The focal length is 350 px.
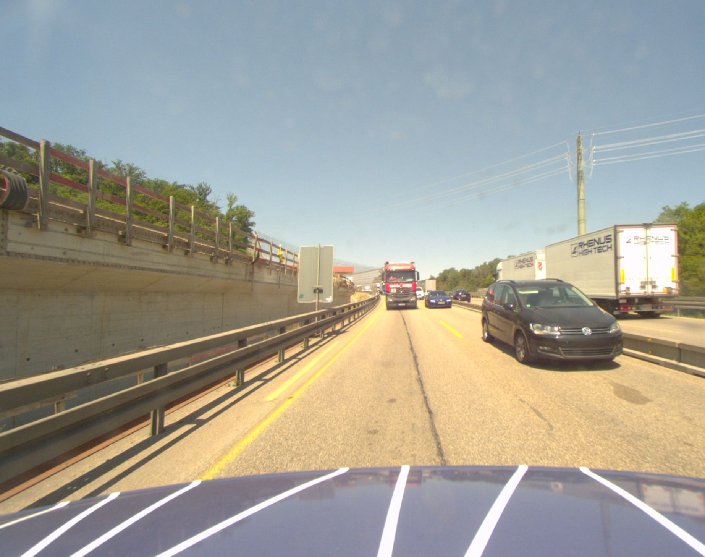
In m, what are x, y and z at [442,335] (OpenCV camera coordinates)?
(3.34, 2.04, 12.07)

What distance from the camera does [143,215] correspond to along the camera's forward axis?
1045 cm

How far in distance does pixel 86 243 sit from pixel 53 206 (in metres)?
0.90

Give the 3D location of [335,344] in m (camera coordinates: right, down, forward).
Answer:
(-0.42, 2.12, 11.19)

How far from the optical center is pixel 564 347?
651 centimetres

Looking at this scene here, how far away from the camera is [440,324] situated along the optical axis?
15.7m

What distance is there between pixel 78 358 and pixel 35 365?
1.02 meters

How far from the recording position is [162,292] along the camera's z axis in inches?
492

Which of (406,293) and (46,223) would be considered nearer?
(46,223)

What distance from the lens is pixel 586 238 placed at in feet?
50.2

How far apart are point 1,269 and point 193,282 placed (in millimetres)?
5801

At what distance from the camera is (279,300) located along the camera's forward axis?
976 inches

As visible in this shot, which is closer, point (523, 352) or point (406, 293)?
point (523, 352)

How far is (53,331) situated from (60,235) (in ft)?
8.13

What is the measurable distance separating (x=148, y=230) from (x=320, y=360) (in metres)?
6.02

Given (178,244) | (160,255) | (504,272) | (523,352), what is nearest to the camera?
(523,352)

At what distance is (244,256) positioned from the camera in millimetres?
16531

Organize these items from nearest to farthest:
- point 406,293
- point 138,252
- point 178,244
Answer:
point 138,252
point 178,244
point 406,293

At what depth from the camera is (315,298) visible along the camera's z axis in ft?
40.9

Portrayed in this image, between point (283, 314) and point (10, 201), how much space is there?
19121mm

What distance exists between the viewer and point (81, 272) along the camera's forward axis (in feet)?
28.6

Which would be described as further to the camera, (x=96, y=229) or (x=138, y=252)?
(x=138, y=252)

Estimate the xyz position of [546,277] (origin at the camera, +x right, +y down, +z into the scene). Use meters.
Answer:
(12.16, -0.05, 19.93)
